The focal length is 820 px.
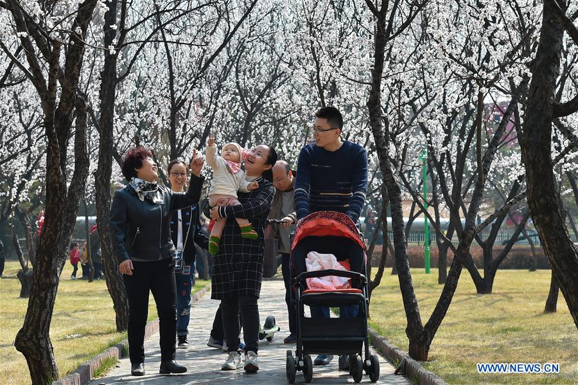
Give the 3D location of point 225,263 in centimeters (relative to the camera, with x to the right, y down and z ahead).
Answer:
(-58, 66, 757)

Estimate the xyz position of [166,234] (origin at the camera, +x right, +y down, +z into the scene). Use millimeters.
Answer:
(-1124, 384, 7562)

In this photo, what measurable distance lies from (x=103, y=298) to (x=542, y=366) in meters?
13.1

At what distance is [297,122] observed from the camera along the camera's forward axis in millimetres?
32719

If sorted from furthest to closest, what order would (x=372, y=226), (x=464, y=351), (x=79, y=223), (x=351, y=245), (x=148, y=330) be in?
(x=79, y=223) > (x=372, y=226) > (x=148, y=330) > (x=464, y=351) > (x=351, y=245)

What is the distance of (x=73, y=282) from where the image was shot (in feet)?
88.6

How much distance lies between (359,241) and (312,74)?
11.7 m

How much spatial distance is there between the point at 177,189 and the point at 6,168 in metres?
19.2

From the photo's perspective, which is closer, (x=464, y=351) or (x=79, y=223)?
(x=464, y=351)

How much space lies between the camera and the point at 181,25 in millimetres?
22438

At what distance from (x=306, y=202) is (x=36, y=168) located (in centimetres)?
2494

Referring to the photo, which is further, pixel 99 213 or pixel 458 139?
pixel 458 139

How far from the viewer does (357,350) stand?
6734 mm

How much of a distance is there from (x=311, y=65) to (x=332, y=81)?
2.22 ft

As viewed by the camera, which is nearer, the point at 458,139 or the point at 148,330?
the point at 148,330

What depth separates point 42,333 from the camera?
691cm

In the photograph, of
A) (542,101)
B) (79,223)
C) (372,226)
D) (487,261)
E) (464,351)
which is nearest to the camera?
(542,101)

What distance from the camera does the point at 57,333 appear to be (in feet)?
39.5

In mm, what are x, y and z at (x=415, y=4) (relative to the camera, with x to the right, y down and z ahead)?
(1452, -2165, 9469)

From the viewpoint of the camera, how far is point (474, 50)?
1681 cm

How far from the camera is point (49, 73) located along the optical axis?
6766mm

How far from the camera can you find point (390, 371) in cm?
800

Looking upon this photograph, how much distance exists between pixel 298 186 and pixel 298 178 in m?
0.11
